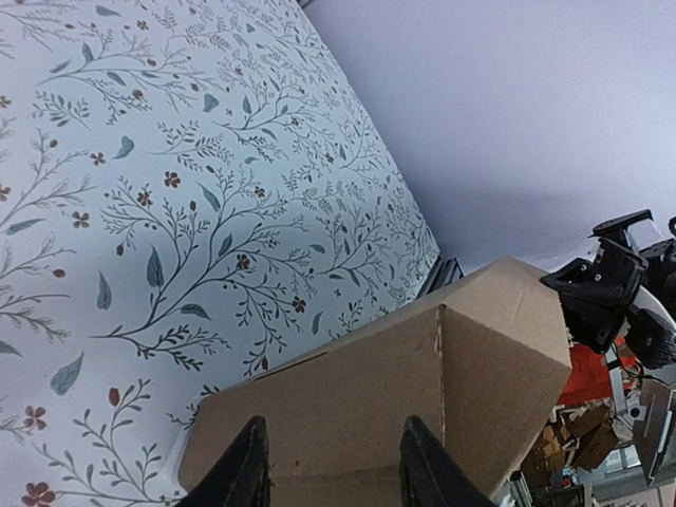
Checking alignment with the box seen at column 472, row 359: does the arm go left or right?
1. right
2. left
1.
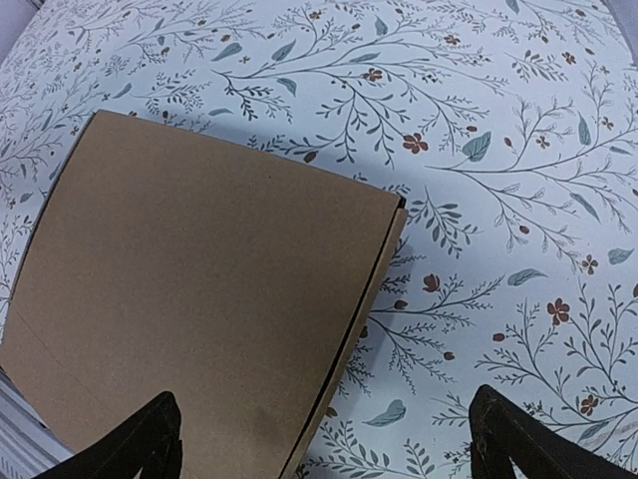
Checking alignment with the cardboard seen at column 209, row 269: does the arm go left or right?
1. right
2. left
2.
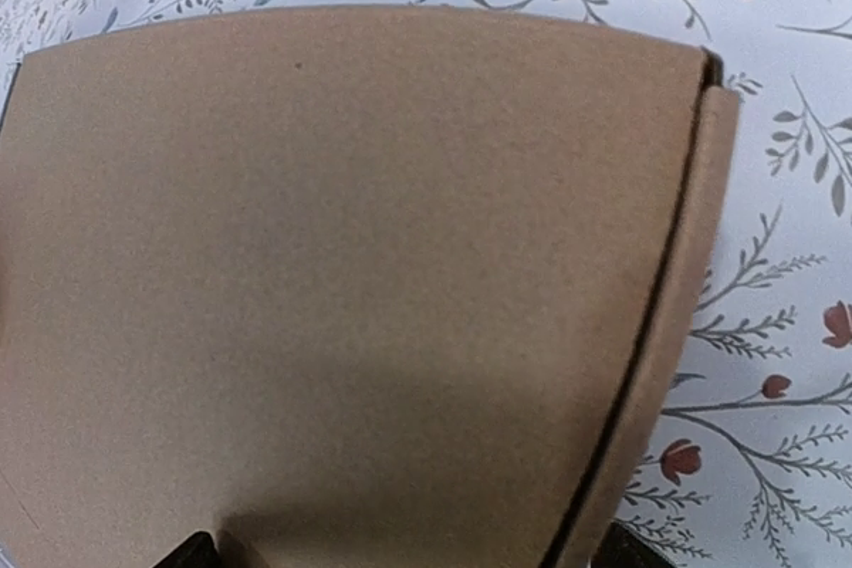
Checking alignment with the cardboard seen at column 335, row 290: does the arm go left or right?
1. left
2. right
1.
